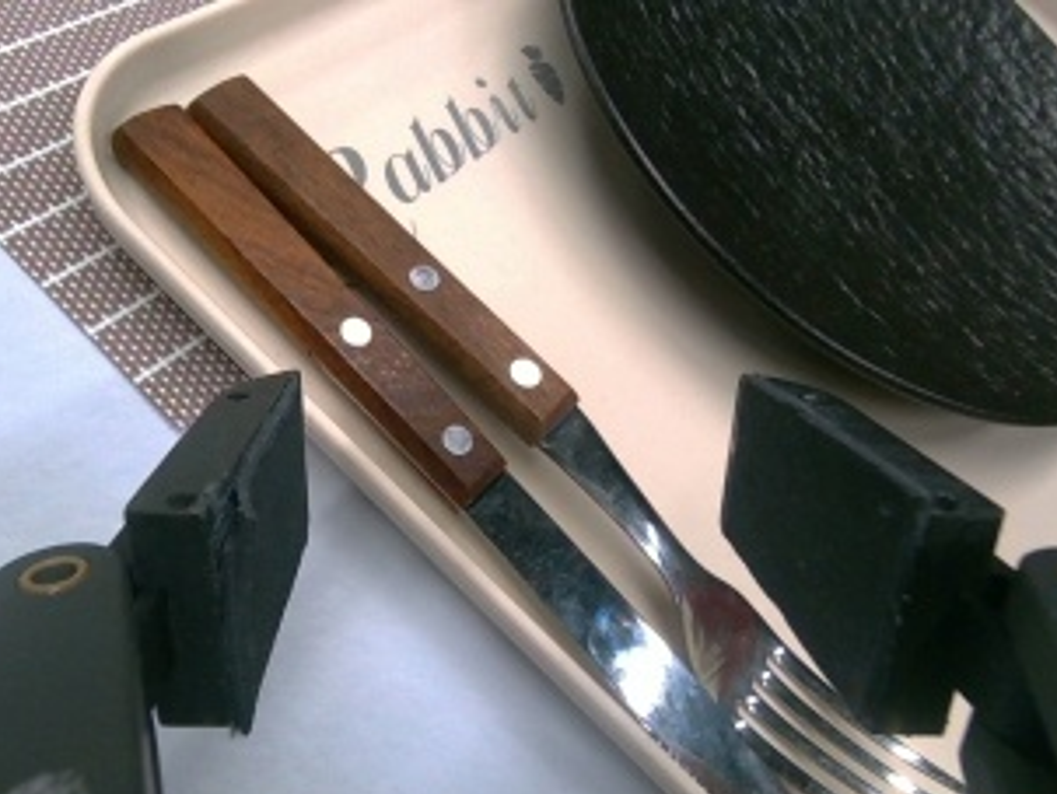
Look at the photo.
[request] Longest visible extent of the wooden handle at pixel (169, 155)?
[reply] about 9.9 cm
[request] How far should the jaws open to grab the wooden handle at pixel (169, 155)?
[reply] about 1.4 cm
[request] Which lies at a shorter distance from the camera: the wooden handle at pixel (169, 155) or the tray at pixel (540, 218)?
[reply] the wooden handle
